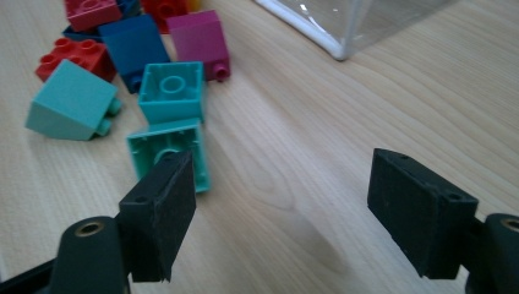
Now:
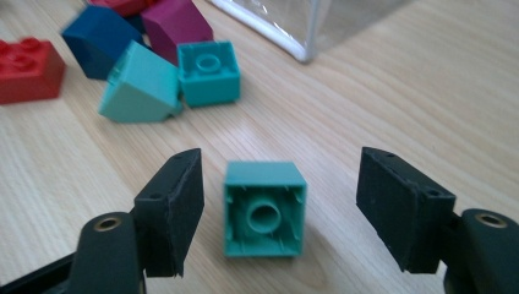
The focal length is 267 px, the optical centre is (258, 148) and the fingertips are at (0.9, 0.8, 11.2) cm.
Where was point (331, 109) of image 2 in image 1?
[364, 107]
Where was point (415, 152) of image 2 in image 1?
[448, 154]
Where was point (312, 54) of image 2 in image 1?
[349, 52]
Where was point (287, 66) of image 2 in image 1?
[322, 63]
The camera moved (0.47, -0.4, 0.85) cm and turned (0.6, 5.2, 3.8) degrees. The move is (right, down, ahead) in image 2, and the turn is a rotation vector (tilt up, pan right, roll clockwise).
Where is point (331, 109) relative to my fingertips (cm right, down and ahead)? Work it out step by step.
In image 1: (364, 107)
Lens distortion: small
Without the rotation = (364, 107) rotated by (-0.6, -5.2, -3.8) degrees = (334, 105)
Disparity in y = 105 − 109 = -4 px, too small to triangulate
Depth ≈ 16.5 cm
Right of the camera = (x − centre x) × depth ÷ focal length = (331 − 258) × 16.5 ÷ 267 = 4.5 cm
Down from the camera = (y − centre y) × depth ÷ focal length = (109 − 148) × 16.5 ÷ 267 = -2.4 cm
From the fingertips = (right, down, depth) − fingertips = (4.5, -2.4, 16.5) − (0.9, 0.8, 11.2) = (3.6, -3.2, 5.3) cm
Would the fingertips close on that exact spot? no
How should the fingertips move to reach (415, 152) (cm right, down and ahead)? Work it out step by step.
In image 1: (448, 154)
Lens distortion: small
Without the rotation = (448, 154) rotated by (-0.6, -5.2, -3.8) degrees = (414, 145)
Disparity in y = 145 − 152 = -7 px, too small to triangulate
Depth ≈ 15.1 cm
Right of the camera = (x − centre x) × depth ÷ focal length = (415 − 258) × 15.1 ÷ 267 = 8.9 cm
Down from the camera = (y − centre y) × depth ÷ focal length = (152 − 148) × 15.1 ÷ 267 = 0.2 cm
From the fingertips = (right, down, depth) − fingertips = (8.9, 0.2, 15.1) − (0.9, 0.8, 11.2) = (8.0, -0.6, 3.9) cm
Would the fingertips close on that exact spot? no
